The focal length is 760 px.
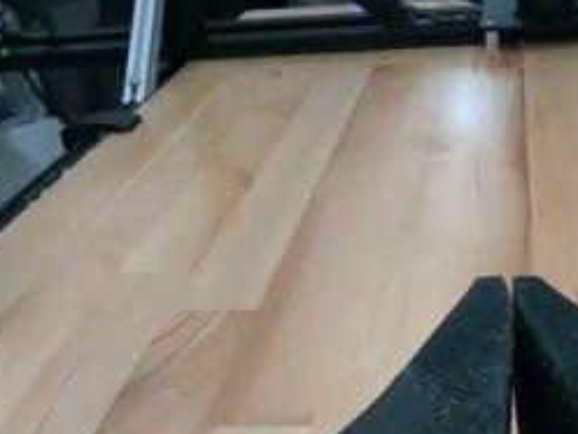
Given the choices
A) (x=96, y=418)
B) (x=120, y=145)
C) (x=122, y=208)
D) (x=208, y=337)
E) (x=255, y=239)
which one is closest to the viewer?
(x=96, y=418)

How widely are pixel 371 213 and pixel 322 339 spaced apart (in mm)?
116

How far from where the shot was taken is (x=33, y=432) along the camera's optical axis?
34.6cm

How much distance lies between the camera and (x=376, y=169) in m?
0.51

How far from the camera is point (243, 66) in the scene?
0.74 m

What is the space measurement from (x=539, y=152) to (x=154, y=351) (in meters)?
0.27

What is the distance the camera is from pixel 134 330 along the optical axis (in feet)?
1.30

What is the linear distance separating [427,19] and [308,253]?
1.270ft

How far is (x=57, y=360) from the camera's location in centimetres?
38.8

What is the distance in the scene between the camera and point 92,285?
44.2 centimetres

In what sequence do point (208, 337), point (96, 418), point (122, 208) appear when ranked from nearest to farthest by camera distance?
point (96, 418) → point (208, 337) → point (122, 208)

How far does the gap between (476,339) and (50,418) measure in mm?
304

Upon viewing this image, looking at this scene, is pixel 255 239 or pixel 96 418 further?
pixel 255 239

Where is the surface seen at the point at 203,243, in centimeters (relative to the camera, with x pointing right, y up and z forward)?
(-4.6, -1.5, 45.8)

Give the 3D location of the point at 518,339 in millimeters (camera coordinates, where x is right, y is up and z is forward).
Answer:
(27, -14, 86)

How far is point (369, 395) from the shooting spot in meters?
0.32

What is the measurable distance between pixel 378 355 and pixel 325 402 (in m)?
0.04

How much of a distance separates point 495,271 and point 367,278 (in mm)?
67

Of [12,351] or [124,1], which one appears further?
[124,1]

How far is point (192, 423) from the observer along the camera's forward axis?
0.33 metres

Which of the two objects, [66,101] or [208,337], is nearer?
[208,337]

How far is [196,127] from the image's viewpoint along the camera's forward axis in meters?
0.62

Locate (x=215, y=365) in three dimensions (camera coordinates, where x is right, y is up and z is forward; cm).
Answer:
(-3.1, -6.6, 36.0)
